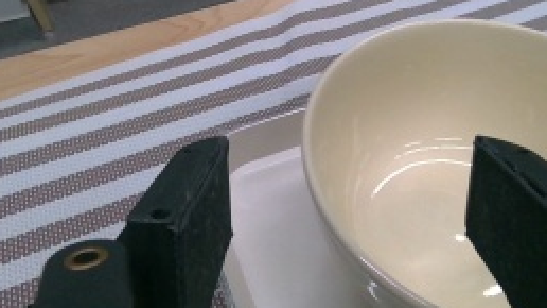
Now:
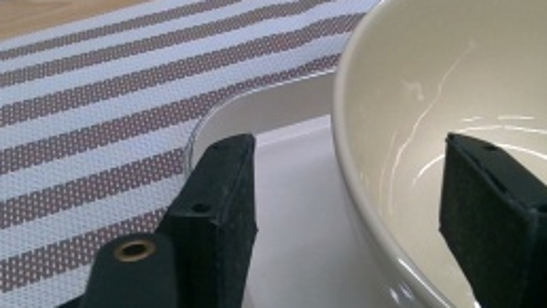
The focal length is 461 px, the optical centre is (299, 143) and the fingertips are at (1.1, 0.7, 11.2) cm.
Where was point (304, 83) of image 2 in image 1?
[282, 120]
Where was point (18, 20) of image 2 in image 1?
[37, 72]
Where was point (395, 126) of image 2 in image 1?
[355, 150]
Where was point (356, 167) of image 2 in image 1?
[322, 186]
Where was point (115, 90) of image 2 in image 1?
[121, 133]
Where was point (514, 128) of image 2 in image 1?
[453, 148]
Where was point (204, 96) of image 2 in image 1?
[196, 135]
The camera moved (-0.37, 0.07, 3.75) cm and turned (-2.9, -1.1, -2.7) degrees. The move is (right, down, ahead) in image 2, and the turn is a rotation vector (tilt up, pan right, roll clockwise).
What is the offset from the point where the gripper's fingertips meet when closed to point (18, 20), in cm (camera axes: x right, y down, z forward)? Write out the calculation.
Match in image 1: (37, 72)
Lens distortion: small
Without the rotation = (37, 72) rotated by (2.9, 1.1, 2.7) degrees = (50, 37)
Parallax in x = 50 − 18 = 32 px
Pixels from centre = 50 − 299 = -249 px
Depth = (focal length × move right − pixels from centre × move ahead) ÷ parallax = (461 × (-0.37) − (-249) × 3.75) ÷ 32 = (-170.57 − (-933.75)) ÷ 32 = 763.18 ÷ 32 = 23.8 cm
Right of the camera ≈ -14.7 cm
Down from the camera ≈ -6.4 cm
Offset = (right, down, depth) − fingertips = (-14.7, -6.4, 23.8) − (1.1, 0.7, 11.2) = (-15.8, -7.1, 12.6) cm
Would the fingertips close on that exact spot? no
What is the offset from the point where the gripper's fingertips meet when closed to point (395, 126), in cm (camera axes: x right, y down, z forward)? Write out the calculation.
Match in image 1: (355, 150)
Lens distortion: small
Without the rotation = (355, 150) rotated by (2.9, 1.1, 2.7) degrees = (364, 130)
Parallax in x = 364 − 395 = -31 px
Pixels from centre = 364 − 299 = 65 px
Depth = (focal length × move right − pixels from centre × move ahead) ÷ parallax = (461 × (-0.37) − 65 × 3.75) ÷ (-31) = (-170.57 − 243.75) ÷ (-31) = -414.32 ÷ (-31) = 13.4 cm
Right of the camera = (x − centre x) × depth ÷ focal length = (395 − 299) × 13.4 ÷ 461 = 2.8 cm
Down from the camera = (y − centre y) × depth ÷ focal length = (126 − 143) × 13.4 ÷ 461 = -0.5 cm
Offset = (right, down, depth) − fingertips = (2.8, -0.5, 13.4) − (1.1, 0.7, 11.2) = (1.7, -1.2, 2.2) cm
Would the fingertips close on that exact spot? no
